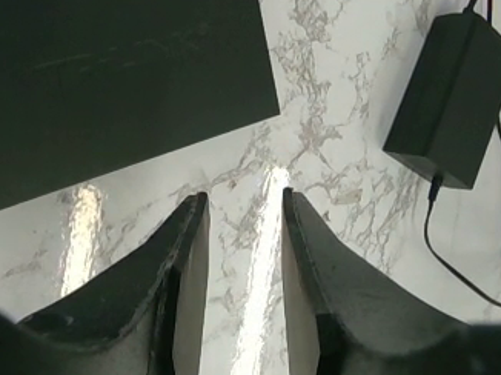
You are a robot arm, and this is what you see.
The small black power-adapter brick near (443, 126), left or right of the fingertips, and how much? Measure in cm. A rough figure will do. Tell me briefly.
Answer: Around 13 centimeters to the right.
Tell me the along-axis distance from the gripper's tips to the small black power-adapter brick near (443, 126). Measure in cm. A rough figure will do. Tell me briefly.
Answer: The small black power-adapter brick near (443, 126): 16 centimeters.
